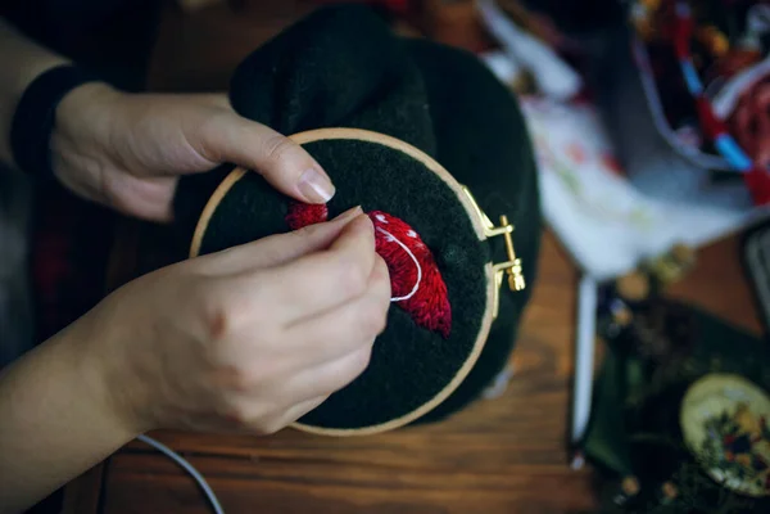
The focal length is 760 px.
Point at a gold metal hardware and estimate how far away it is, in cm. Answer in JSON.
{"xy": [510, 251], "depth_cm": 34.6}
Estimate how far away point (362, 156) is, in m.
0.342
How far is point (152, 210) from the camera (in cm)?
42.0
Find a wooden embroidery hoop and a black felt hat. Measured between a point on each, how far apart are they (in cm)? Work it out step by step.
Wooden embroidery hoop: at (462, 201), depth ≈ 33.5 cm
Black felt hat: at (411, 195), depth ≈ 33.8 cm
Offset in the image plane ≈ 2.3 cm
Depth offset = 33.8 − 33.5 = 0.3 cm
Straight-line distance = √(offset in the image plane² + depth offset²) = √(2.3² + 0.3²) = 2.3 cm
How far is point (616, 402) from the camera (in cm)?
45.0
